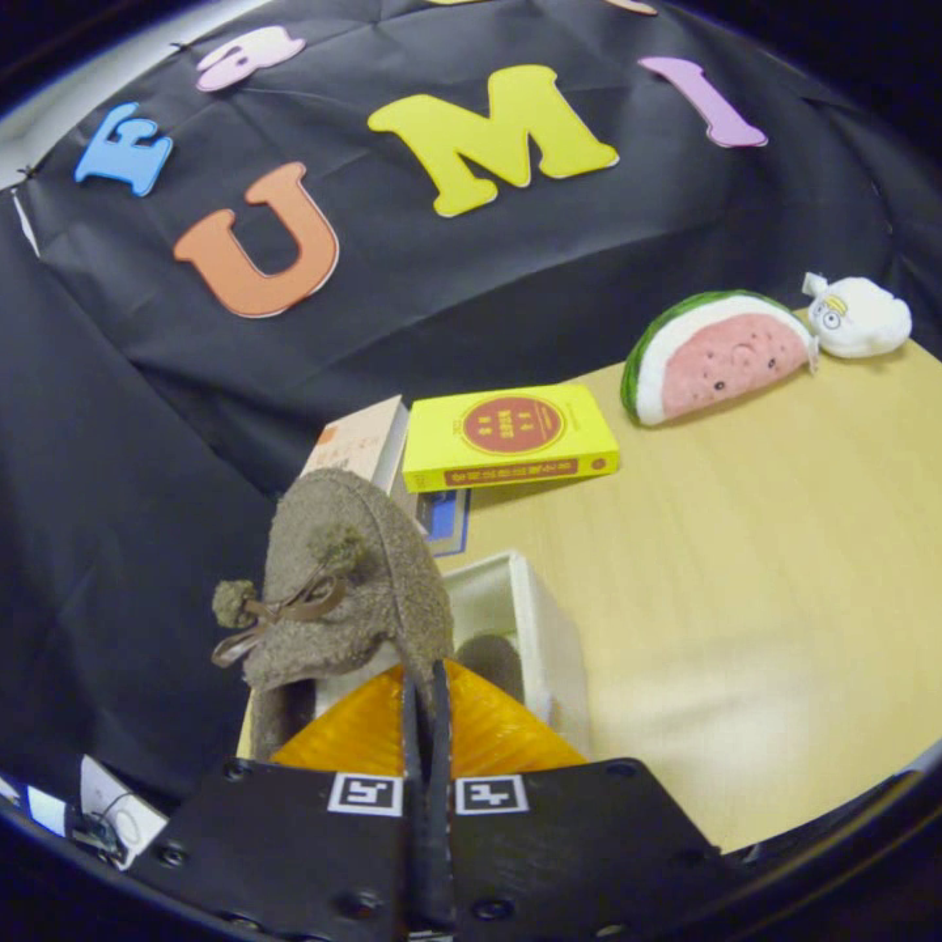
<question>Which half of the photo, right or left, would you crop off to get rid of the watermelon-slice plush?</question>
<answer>right</answer>
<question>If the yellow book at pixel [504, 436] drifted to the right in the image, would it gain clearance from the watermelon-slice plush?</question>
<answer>no</answer>
